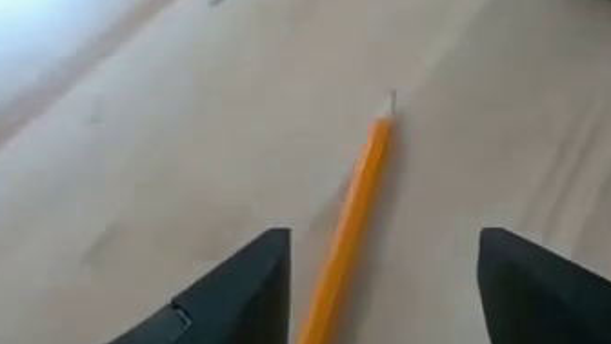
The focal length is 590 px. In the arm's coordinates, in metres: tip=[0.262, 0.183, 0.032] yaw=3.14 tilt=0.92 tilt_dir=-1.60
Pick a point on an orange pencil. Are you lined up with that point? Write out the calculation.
Orange pencil: at (337, 270)
Spot straight below the gripper: (375, 336)
Offset right in the image ≈ -0.010 m
Offset up in the image ≈ 0.017 m
Image right, in the arm's axes = (cos(yaw), sin(yaw)) = (cos(3.14), sin(3.14)) = (-1.000, 0.002)
Image up, in the arm's axes = (-sin(yaw), cos(yaw)) = (-0.002, -1.000)
Move = offset right · image right + offset up · image up = -0.010 · (-1.000, 0.002) + 0.017 · (-0.002, -1.000) = (0.010, -0.017) m
Goal = tip + move = (0.262, 0.183) + (0.010, -0.017) = (0.272, 0.166) m
Distance to move = √(0.010² + (-0.017)²) = 0.01972 m
Lined up (within 0.02 m)? 0.01972 < 0.02, so yes
